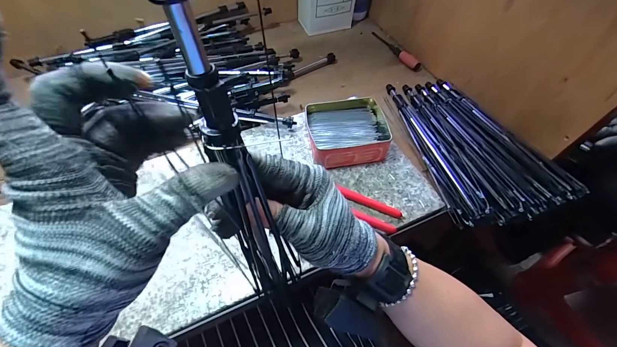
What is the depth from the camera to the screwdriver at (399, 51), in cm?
67.4
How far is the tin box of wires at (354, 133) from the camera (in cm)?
47.5
